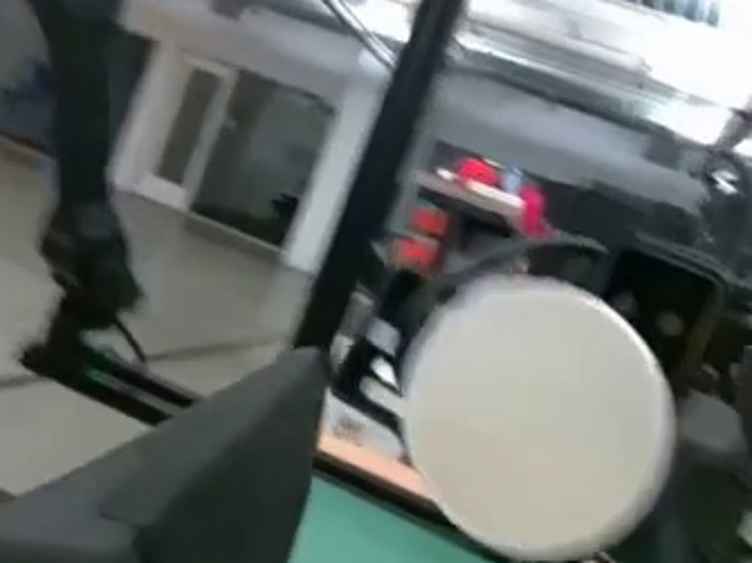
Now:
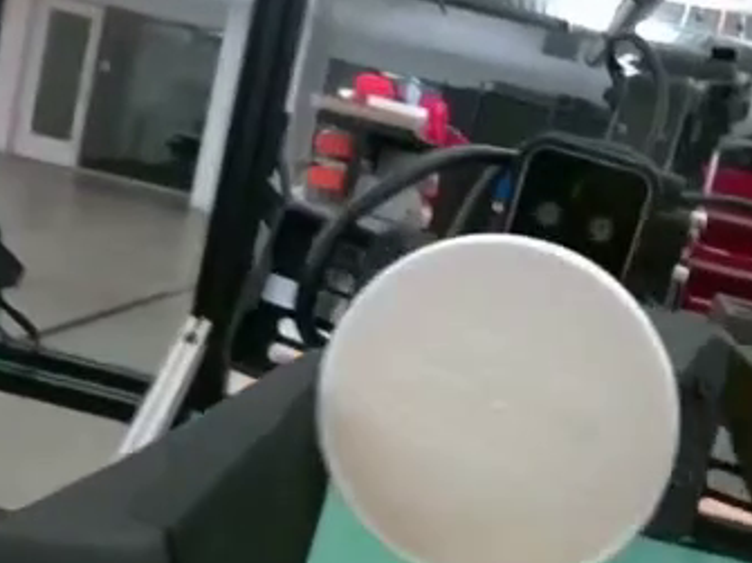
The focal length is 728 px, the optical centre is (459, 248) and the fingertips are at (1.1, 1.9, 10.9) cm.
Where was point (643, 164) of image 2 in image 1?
[718, 272]
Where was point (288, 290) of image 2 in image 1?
[388, 336]
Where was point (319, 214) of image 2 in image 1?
[422, 276]
